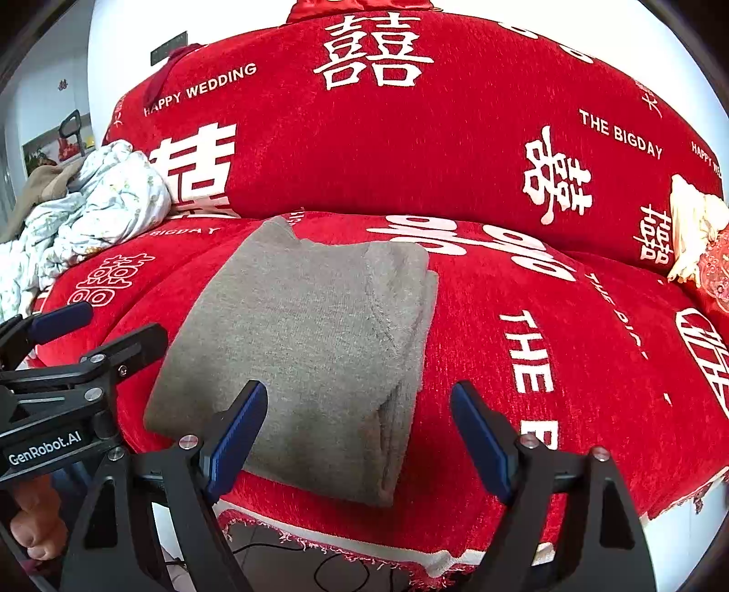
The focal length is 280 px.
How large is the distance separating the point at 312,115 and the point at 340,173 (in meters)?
0.150

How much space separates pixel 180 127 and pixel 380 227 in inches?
25.95

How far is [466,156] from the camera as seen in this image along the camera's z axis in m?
0.466

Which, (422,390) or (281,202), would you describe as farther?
(281,202)

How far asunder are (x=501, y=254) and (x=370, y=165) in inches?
11.75

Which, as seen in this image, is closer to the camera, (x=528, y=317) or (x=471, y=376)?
(x=471, y=376)

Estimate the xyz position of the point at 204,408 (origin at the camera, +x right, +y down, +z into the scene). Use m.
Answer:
(-0.110, 0.076, 0.159)

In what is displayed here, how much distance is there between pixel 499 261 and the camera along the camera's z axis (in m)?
0.393

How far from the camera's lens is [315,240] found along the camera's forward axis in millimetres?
445

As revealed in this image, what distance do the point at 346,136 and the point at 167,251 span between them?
43.3cm

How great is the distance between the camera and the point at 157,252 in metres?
0.464

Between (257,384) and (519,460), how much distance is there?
10.0cm

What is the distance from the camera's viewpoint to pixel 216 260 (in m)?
0.398

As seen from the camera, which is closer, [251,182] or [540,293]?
[540,293]

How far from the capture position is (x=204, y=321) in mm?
195

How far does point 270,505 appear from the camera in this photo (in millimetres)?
179

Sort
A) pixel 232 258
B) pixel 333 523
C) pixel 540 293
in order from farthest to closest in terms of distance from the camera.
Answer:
pixel 540 293
pixel 232 258
pixel 333 523

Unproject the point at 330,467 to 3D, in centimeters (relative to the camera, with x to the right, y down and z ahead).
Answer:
(-2.0, 10.2, 14.3)

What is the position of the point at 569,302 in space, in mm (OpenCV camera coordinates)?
(277, 4, 305)

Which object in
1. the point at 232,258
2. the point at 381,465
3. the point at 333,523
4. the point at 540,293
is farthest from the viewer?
the point at 540,293

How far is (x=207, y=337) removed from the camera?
18.7cm

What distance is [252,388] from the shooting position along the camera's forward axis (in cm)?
10.1

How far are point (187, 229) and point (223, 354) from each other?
1.843 feet
